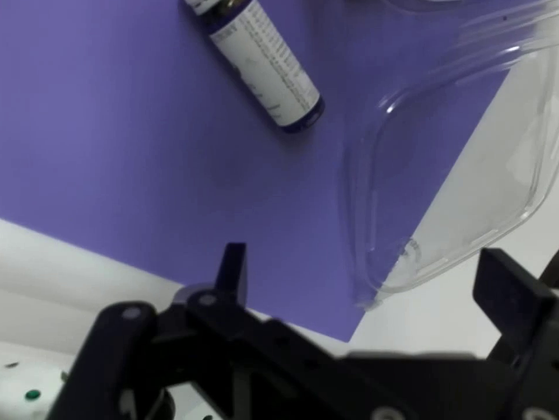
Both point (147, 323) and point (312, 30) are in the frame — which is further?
point (312, 30)

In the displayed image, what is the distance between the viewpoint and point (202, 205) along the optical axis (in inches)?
8.14

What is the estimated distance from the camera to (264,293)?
0.780 feet

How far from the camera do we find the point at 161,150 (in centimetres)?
19.1

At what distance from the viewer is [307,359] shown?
0.087 m

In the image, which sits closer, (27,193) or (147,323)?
(147,323)

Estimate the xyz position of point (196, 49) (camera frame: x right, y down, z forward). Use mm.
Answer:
(-36, -69, 186)

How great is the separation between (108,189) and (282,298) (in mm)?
113

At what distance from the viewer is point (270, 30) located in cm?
17.3

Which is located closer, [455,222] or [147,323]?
[147,323]

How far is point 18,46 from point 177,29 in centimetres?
5.9

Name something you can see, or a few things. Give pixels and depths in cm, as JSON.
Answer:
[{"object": "lid", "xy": [467, 163], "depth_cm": 28.0}, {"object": "smooth purple sheet", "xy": [113, 134], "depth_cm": 18.1}]

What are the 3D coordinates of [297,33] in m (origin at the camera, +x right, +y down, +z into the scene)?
(0.008, -0.084, 0.203)

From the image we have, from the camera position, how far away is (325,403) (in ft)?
0.237

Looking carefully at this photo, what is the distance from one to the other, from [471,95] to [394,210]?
0.086 meters

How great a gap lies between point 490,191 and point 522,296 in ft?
0.620

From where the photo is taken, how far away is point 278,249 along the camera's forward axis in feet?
0.765

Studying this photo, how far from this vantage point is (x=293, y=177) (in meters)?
0.225
